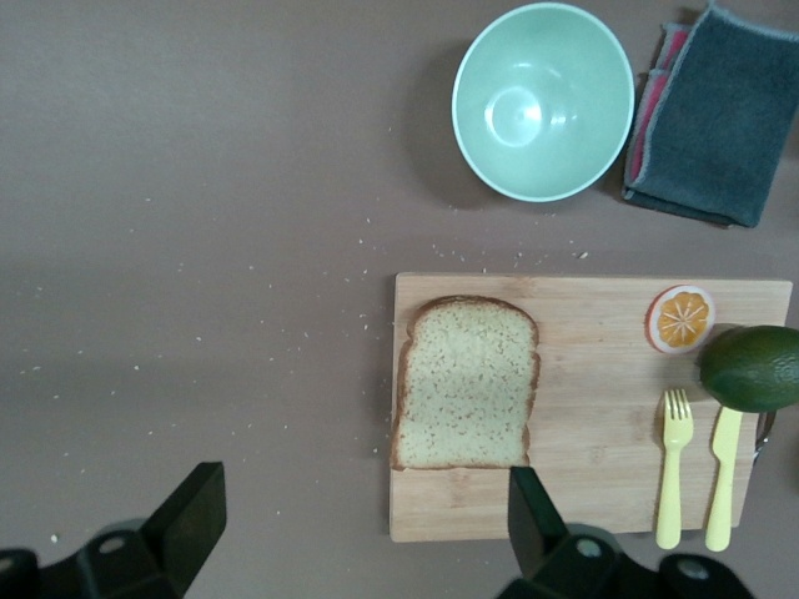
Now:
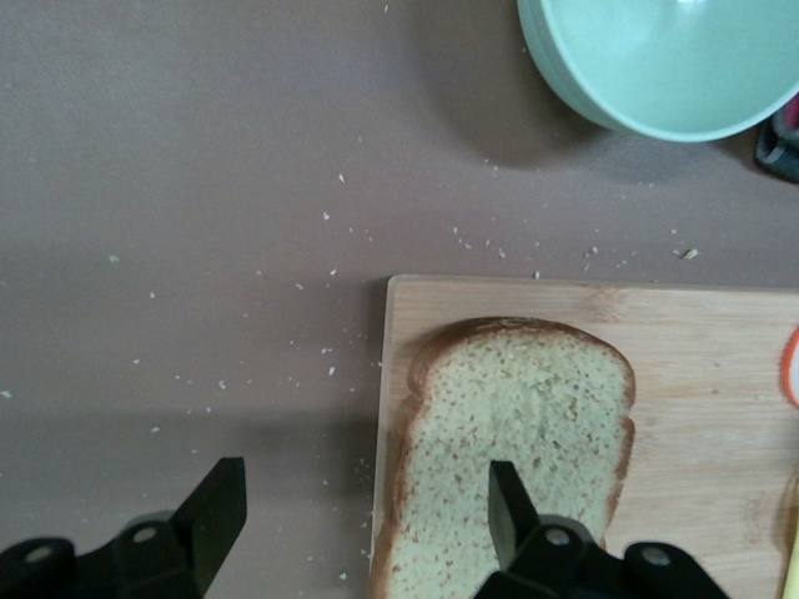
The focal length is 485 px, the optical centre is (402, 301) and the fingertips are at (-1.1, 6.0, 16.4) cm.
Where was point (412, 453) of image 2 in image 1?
[408, 369]
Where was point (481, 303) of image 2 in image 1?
[447, 287]
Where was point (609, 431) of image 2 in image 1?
[524, 360]
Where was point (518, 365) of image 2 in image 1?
[466, 321]
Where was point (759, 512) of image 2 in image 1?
[641, 419]
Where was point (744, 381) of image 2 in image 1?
[621, 333]
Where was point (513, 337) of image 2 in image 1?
[462, 305]
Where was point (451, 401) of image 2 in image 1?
[428, 340]
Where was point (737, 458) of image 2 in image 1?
[621, 383]
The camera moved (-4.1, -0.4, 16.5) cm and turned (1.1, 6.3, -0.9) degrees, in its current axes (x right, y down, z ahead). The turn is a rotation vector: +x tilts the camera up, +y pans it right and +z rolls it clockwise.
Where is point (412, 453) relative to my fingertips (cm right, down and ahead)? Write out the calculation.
Match in image 1: (408, 369)
Lens distortion: small
Corrected for the turn = (408, 369) rotated by (-1.1, -6.3, 0.9) degrees = (353, 379)
Shift in y = 379 - 453 = -74 px
Pixels from centre = 379 - 301 = 78 px
Depth = (focal length · move down - pixels from centre · move ahead) / shift = (485 · (-0.4) - 78 · 16.5) / (-74) = (-194 - 1287) / (-74) = -1481 / (-74) = 20.0 cm
Right of the camera = (x - centre x) · depth / focal length = (412 - 402) · 20.0 / 485 = 0.4 cm
Down from the camera = (y - centre y) · depth / focal length = (453 - 301) · 20.0 / 485 = 6.3 cm
Offset = (right, down, depth) - fingertips = (0.4, 6.3, 20.0) - (-1.1, 6.0, 16.4) = (1.5, 0.3, 3.6) cm
Between the fingers? no
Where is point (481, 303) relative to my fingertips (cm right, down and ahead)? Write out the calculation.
Match in image 1: (447, 287)
Lens distortion: small
Corrected for the turn = (447, 287) rotated by (-1.1, -6.3, 0.9) degrees = (394, 297)
Shift in x = 394 - 481 = -87 px
Pixels from centre = 394 - 402 = -8 px
Depth = (focal length · move right - pixels from centre · move ahead) / shift = (485 · (-4.1) - (-8) · 16.5) / (-87) = (-1988.5 - (-132)) / (-87) = -1856.5 / (-87) = 21.3 cm
Right of the camera = (x - centre x) · depth / focal length = (481 - 402) · 21.3 / 485 = 3.5 cm
Down from the camera = (y - centre y) · depth / focal length = (303 - 301) · 21.3 / 485 = 0.1 cm
Offset = (right, down, depth) - fingertips = (3.5, 0.1, 21.3) - (-1.1, 6.0, 16.4) = (4.6, -5.9, 4.9) cm
Between the fingers? no
